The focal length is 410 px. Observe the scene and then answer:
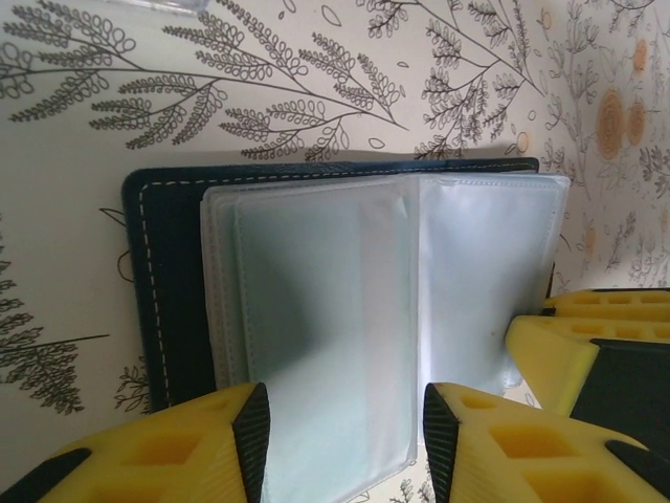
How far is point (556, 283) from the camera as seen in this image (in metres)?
0.212

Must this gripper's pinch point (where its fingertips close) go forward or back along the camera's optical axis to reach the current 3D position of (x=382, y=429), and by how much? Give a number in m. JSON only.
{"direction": "forward", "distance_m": 0.034}

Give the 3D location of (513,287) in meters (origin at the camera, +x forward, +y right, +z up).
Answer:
(0.162, 0.070, -0.014)

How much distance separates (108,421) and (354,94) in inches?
4.08

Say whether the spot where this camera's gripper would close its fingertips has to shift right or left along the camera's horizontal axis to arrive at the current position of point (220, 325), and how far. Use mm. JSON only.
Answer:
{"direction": "left", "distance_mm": 29}

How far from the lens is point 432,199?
12.7 centimetres

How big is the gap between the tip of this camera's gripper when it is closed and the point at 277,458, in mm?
29

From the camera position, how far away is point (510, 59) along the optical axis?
0.537 feet

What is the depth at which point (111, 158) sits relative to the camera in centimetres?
8.3

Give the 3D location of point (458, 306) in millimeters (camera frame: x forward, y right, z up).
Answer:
(143, 42, -19)

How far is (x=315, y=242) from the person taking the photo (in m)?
0.102

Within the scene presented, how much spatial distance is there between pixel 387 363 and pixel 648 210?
27.2cm

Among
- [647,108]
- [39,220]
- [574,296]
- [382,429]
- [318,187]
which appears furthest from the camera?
[647,108]

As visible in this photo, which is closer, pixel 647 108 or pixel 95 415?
pixel 95 415

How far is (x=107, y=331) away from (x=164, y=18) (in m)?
0.068

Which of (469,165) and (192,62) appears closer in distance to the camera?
(192,62)

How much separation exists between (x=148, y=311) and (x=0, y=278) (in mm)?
27

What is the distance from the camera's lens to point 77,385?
0.084m

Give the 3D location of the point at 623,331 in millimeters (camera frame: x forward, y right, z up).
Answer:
(139, 98, -27)

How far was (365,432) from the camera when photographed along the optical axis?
12.4cm

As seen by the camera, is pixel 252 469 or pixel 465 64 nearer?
pixel 252 469

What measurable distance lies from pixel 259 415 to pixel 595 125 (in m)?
0.231

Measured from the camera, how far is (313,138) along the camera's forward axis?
112 mm

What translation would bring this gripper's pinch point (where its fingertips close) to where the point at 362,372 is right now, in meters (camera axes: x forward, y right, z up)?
(0.025, 0.005, -0.001)

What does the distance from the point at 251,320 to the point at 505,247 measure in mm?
103

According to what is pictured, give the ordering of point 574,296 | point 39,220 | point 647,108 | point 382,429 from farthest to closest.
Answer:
point 647,108
point 574,296
point 382,429
point 39,220

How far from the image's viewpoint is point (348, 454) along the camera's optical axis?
0.397ft
